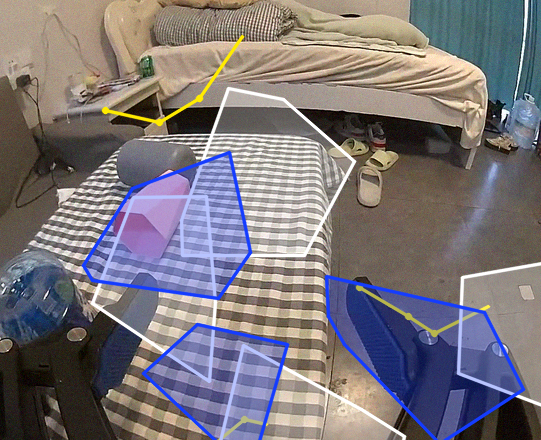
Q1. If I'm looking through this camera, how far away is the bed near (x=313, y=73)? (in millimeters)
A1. About 1242 millimeters.

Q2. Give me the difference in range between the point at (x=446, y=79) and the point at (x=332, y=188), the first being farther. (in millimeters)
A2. About 544 millimeters.

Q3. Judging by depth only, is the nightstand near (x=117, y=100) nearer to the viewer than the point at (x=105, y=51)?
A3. Yes.

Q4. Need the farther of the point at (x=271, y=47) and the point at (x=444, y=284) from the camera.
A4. The point at (x=271, y=47).

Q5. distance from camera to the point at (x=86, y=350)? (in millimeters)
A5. About 64 millimeters.

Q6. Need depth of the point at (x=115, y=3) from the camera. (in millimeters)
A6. About 1083 millimeters.

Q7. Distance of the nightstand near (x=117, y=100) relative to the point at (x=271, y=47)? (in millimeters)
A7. About 787 millimeters.

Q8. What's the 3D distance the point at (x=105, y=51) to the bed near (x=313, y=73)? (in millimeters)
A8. About 1205 millimeters.

